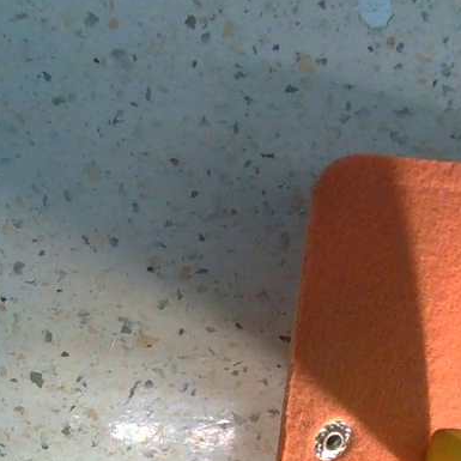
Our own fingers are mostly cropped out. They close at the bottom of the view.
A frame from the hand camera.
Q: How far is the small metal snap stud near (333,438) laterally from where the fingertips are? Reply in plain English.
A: 3.1 centimeters to the right, roughly.
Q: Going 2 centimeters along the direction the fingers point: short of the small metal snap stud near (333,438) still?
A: No.
